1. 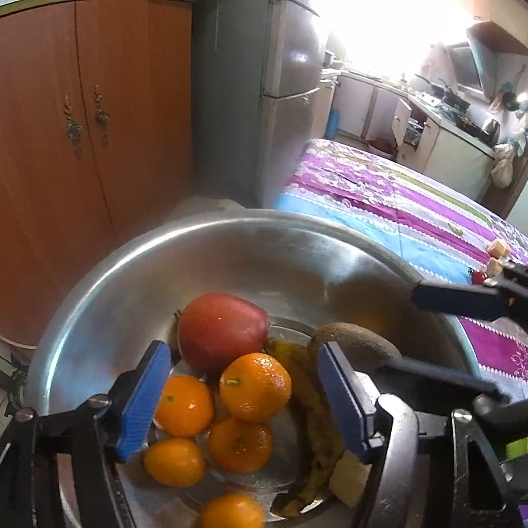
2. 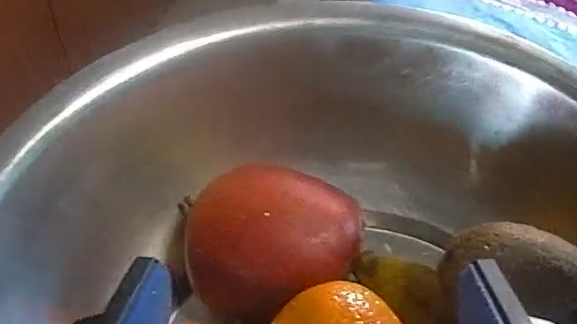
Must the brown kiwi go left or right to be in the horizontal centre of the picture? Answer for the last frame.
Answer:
left
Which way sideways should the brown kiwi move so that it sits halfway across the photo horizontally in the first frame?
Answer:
left
